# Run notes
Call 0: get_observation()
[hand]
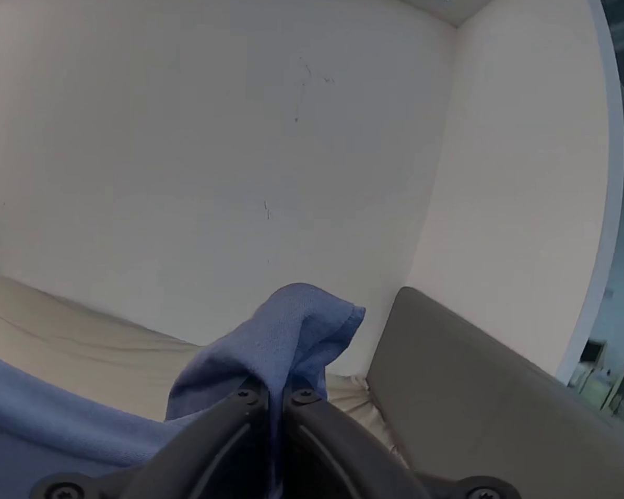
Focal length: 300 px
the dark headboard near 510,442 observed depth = 49.1 cm
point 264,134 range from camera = 111.5 cm
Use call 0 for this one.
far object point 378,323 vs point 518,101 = Point 378,323
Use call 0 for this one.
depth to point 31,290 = 97.9 cm
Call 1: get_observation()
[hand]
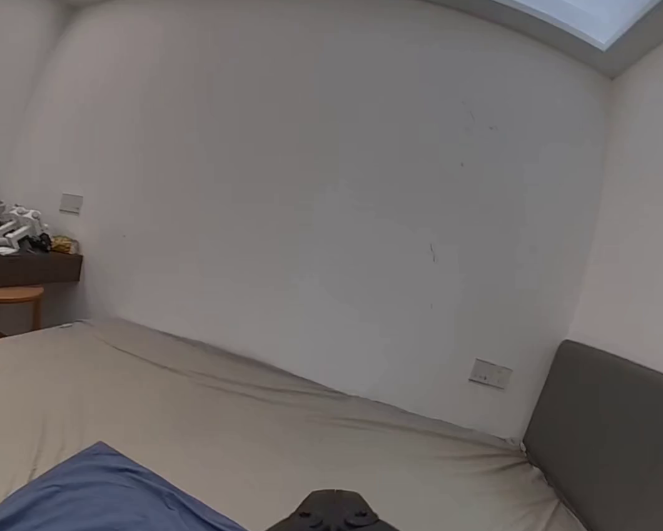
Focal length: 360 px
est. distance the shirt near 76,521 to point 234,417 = 56.7 cm
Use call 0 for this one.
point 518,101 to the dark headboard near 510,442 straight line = 100.2 cm
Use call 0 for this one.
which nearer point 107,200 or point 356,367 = Point 107,200
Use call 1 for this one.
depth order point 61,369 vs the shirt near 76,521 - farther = Point 61,369
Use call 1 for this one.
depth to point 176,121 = 150.4 cm
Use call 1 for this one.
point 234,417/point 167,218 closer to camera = Point 234,417
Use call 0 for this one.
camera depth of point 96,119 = 97.1 cm
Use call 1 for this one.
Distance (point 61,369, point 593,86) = 243.2 cm
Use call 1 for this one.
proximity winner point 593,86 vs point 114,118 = Point 593,86
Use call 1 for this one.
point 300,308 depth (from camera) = 141.2 cm
